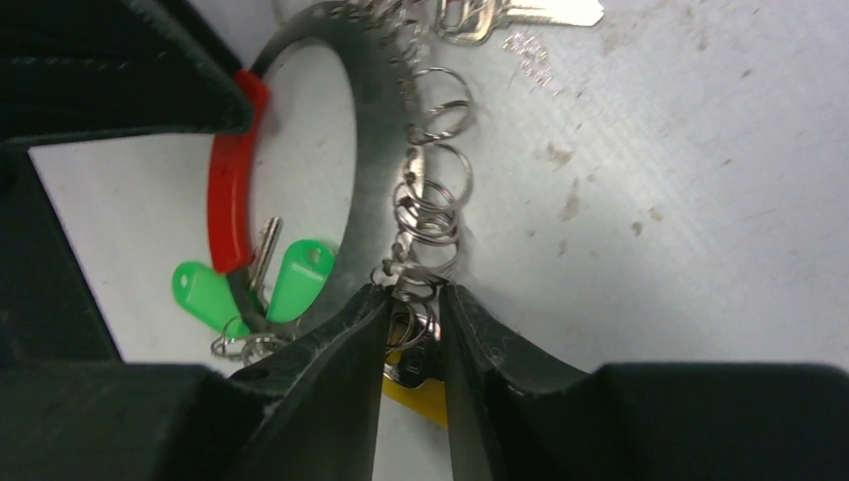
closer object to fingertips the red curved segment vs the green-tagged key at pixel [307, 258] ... the green-tagged key
